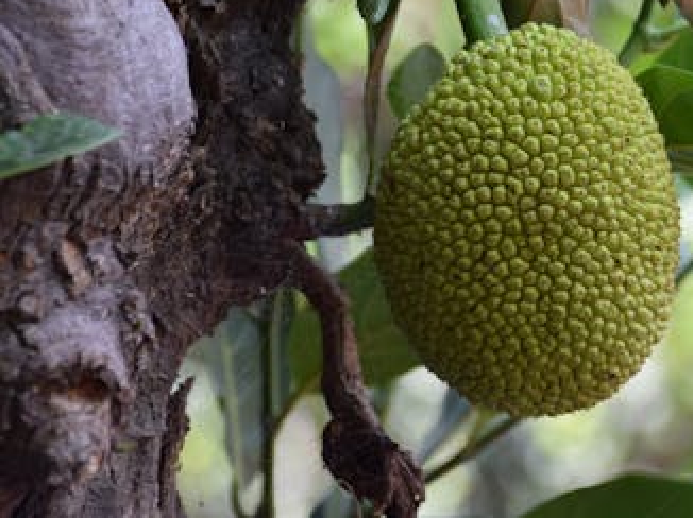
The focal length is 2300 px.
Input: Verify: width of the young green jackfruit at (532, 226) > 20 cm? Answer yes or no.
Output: No.
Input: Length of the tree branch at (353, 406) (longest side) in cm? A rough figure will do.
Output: The estimated length of the tree branch at (353, 406) is 17 cm.
